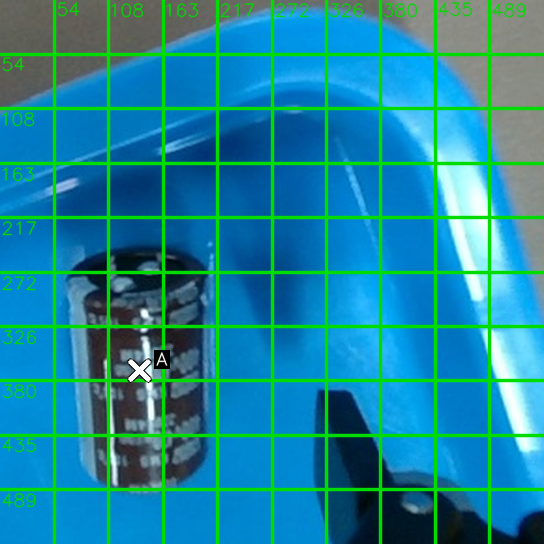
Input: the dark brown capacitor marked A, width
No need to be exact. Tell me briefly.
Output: Just about 1 in.
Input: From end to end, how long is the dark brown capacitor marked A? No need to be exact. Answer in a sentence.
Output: It measures roughly 2 in.
